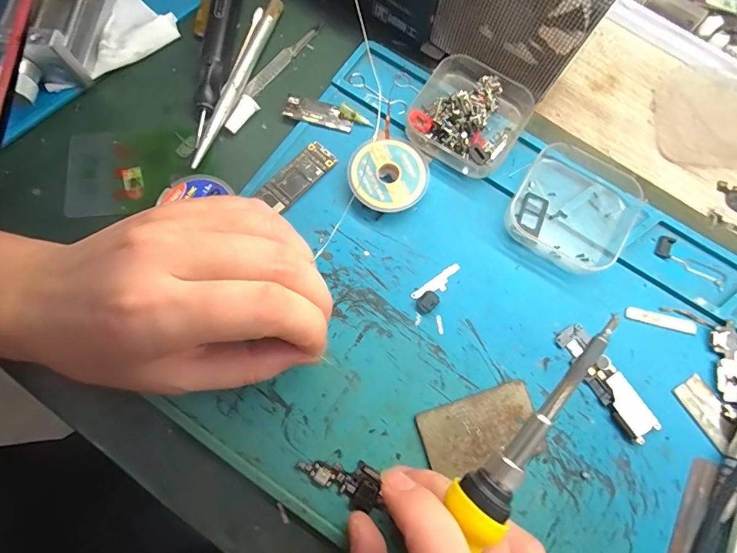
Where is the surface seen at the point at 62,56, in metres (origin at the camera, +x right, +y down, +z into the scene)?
(-0.171, -0.123, 0.225)

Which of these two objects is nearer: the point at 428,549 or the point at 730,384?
the point at 428,549

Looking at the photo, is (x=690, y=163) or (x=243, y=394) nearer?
(x=243, y=394)

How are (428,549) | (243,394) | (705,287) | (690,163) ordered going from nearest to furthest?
(428,549), (243,394), (705,287), (690,163)

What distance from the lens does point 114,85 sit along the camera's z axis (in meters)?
0.252

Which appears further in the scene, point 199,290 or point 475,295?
point 475,295

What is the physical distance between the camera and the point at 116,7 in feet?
0.840

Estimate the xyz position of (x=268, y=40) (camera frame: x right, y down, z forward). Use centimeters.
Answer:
(-6.4, -15.3, 26.0)

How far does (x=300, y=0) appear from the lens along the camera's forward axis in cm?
27.1

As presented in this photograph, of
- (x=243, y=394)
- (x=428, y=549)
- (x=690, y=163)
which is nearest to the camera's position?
(x=428, y=549)

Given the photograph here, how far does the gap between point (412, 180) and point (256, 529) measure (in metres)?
0.197

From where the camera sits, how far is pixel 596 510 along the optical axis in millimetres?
201

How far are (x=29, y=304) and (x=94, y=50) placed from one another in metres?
0.172

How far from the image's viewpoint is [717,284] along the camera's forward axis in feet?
0.762

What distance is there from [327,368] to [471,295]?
0.089 meters

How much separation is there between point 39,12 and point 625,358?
395 millimetres

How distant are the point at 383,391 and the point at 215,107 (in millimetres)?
191

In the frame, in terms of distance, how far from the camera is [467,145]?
23.5 centimetres

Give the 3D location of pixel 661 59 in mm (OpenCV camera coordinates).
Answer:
(197, -146, 271)

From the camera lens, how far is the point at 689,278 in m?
0.233

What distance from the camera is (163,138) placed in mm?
241

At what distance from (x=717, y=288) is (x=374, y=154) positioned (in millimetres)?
212

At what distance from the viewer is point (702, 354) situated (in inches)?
8.66
